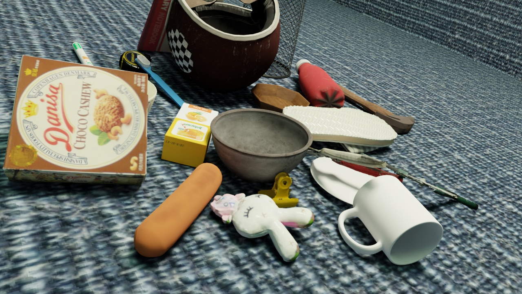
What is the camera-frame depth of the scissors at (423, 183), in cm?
62.6
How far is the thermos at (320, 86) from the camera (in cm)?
89.9
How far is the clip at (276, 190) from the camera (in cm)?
50.3
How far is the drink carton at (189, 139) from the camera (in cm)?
57.1
